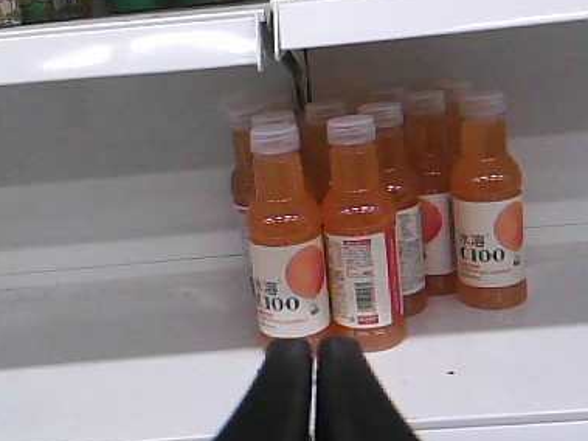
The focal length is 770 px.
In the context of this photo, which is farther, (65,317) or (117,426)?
(65,317)

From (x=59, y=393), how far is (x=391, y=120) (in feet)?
1.191

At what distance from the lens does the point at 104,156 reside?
857 millimetres

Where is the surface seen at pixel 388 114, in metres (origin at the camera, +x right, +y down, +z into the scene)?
(0.083, -0.094, 0.671)

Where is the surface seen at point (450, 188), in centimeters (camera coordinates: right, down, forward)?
(14.5, -2.9, 71.0)

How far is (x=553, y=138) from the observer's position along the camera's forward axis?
2.703 feet

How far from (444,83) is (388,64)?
6.3 centimetres

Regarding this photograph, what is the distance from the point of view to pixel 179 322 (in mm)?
756

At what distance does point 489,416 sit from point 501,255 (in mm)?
186

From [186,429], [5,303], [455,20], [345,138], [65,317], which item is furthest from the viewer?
[5,303]

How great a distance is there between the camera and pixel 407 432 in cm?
9.0

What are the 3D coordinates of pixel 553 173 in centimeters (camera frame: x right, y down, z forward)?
(28.3, -5.2, 83.3)

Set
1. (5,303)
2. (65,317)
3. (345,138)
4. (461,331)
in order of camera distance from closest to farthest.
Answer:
(345,138)
(461,331)
(65,317)
(5,303)

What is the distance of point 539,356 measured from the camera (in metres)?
0.616

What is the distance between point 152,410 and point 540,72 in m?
0.519

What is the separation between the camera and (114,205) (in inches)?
34.36

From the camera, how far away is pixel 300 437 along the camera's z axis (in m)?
0.087

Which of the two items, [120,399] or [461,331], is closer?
[120,399]

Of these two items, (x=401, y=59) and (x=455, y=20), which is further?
(x=401, y=59)

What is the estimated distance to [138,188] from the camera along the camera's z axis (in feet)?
2.842

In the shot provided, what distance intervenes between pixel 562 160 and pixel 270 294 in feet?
1.266

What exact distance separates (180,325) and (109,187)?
208 millimetres

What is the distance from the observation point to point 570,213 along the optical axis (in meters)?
0.842
